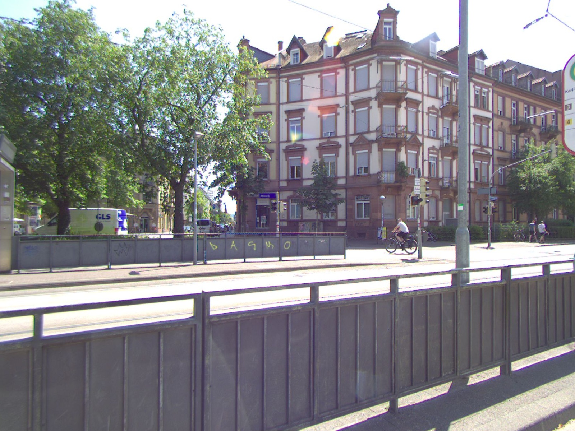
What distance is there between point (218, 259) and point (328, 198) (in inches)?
711

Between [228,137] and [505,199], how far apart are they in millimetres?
34469

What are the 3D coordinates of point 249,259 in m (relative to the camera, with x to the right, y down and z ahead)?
(-1.33, 1.48, 12.42)

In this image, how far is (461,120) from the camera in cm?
317

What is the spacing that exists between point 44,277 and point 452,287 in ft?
30.6

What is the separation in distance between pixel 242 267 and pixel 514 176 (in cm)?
3362

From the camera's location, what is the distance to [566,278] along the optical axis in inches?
153

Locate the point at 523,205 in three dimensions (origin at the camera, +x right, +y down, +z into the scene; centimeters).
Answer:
(2239, -91, 3361)

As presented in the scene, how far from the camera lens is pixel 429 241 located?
2635 centimetres

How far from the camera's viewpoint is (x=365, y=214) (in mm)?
30936

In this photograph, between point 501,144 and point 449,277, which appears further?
point 501,144

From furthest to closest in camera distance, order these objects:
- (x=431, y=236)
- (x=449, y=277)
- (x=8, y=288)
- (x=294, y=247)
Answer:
(x=431, y=236)
(x=294, y=247)
(x=449, y=277)
(x=8, y=288)

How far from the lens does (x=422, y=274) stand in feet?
33.0

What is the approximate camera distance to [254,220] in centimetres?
3472

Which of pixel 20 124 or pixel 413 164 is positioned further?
pixel 413 164

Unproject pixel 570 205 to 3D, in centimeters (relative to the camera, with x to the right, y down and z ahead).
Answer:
(2620, -85, 3289)

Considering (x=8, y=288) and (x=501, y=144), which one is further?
(x=501, y=144)

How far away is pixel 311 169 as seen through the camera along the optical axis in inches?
1308

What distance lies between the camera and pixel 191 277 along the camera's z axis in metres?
9.38

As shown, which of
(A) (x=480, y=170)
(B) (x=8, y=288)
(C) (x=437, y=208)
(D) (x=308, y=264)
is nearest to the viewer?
(B) (x=8, y=288)

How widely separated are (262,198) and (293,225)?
4.09 meters

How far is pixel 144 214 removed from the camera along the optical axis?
64.8 m

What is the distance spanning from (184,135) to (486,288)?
18.0m
